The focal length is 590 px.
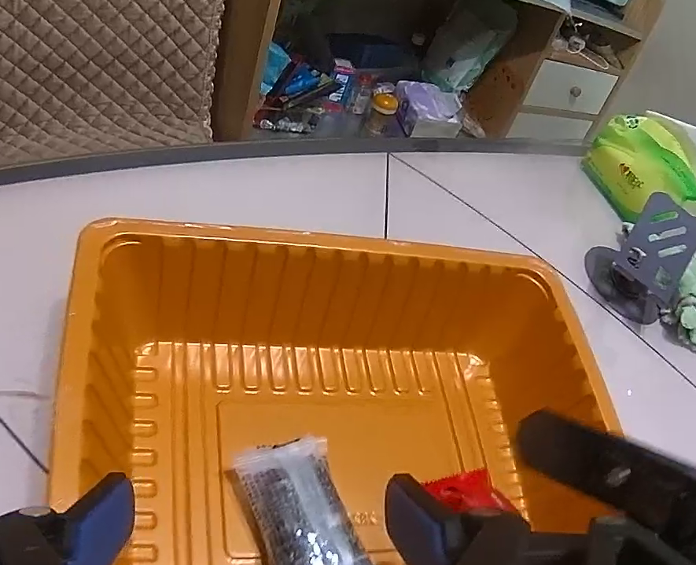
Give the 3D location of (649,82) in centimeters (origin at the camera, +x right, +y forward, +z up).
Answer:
(71.6, 119.0, 47.6)

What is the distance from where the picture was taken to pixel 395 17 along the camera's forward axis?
1.31 meters

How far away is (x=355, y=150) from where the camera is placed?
1.632 feet

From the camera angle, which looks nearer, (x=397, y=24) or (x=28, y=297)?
(x=28, y=297)

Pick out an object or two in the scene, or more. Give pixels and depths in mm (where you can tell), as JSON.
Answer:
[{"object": "green tissue pack", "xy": [653, 166], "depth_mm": 539}, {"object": "orange ribbed tray", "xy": [151, 284], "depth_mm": 289}, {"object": "red packet", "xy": [458, 492]}, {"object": "grey phone stand", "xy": [647, 254], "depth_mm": 443}]

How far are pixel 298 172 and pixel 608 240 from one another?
31.2 centimetres

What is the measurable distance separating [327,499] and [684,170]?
1.611ft

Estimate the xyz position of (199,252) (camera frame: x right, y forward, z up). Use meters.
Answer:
(-0.074, 0.287, 0.016)

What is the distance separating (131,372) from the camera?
0.29 m

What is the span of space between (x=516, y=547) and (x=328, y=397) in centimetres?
23.9

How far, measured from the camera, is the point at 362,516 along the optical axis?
27.9cm

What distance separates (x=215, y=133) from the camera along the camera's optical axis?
1043 mm

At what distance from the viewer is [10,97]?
82.8cm

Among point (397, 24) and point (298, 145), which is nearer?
point (298, 145)

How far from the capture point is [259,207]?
41.3 cm

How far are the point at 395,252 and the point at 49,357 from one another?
0.20 metres

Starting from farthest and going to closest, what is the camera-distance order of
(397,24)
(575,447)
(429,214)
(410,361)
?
(397,24), (429,214), (410,361), (575,447)

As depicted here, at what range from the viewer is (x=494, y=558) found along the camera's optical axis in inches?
3.25
